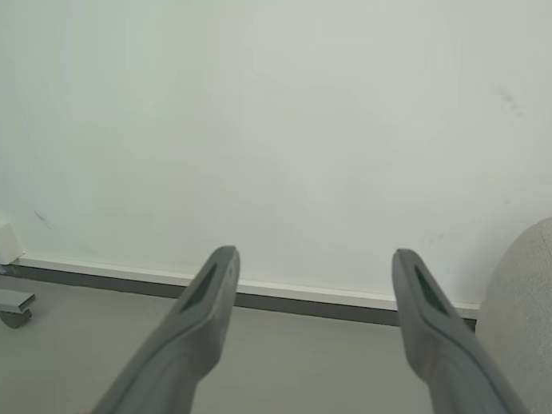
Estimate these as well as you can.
From where the picture was taken, the spot at column 121, row 100 is about 69.4cm away.
Looking through the camera, the spot at column 184, row 364 is about 7.9cm away.
distance from the spot at column 252, row 270 to the spot at column 48, row 293 is roughly 51.3cm
The estimated depth of the spot at column 33, row 242 from the camera is 94.5cm.
The estimated depth of the spot at column 346, row 92 from the camera is 56.4cm.
The camera sees the spot at column 499, row 65 at a depth of 48.2cm.
The distance between the camera and the spot at column 252, row 270 comes out to 77.4cm.
